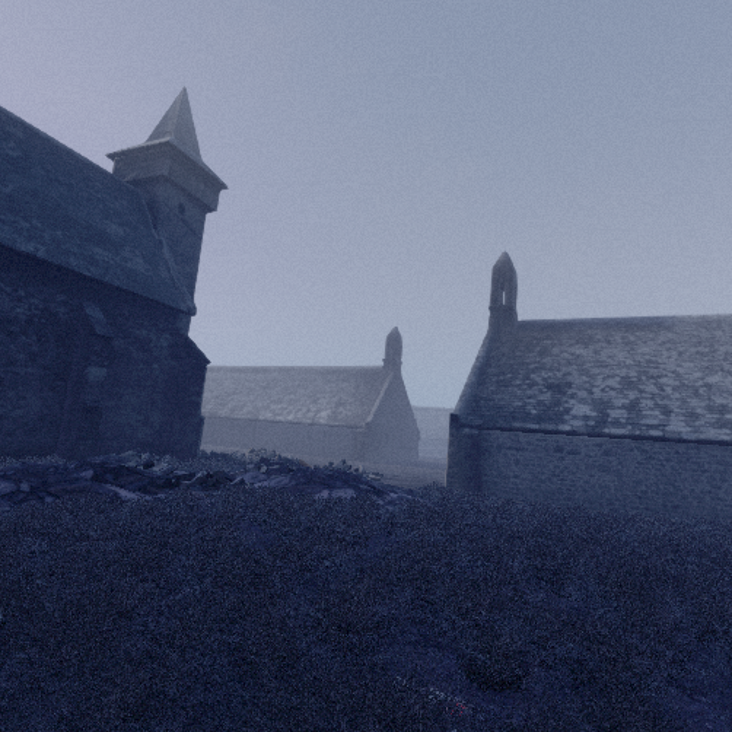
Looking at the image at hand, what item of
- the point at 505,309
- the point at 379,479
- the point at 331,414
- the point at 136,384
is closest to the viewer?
the point at 136,384

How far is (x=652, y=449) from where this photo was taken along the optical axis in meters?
17.2

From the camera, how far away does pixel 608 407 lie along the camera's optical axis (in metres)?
18.9

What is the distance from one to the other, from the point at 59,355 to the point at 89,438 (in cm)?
313

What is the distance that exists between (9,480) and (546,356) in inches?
831

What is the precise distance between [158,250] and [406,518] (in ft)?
61.3

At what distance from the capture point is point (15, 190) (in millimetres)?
16186

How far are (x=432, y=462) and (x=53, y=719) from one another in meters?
47.5

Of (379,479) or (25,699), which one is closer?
(25,699)

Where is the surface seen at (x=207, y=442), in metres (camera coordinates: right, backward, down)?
(-15.80, -46.28, 7.68)

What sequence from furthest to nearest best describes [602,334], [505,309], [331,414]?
[331,414], [505,309], [602,334]

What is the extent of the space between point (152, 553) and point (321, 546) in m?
2.27

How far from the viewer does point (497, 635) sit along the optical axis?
13.1 feet

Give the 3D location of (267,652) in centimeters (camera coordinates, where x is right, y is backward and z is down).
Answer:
(-69, -325, 201)

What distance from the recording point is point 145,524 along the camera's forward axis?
6.92m

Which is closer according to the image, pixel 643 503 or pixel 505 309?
pixel 643 503

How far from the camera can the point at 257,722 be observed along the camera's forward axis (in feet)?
8.16

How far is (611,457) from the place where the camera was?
17.7m

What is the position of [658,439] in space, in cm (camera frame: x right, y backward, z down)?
(1058, -1708, 268)

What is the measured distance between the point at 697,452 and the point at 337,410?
2940cm

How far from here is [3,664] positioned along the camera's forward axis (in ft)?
9.32

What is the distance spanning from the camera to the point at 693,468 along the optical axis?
16643 mm

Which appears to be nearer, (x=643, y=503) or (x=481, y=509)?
(x=481, y=509)
